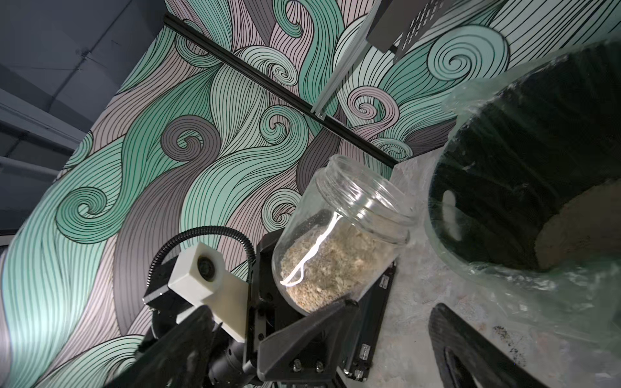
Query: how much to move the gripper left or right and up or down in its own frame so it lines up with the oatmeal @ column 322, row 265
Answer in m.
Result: It's 0.003 metres right and 0.027 metres down in the gripper's frame.
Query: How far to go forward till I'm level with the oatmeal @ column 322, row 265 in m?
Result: Around 0.056 metres forward.
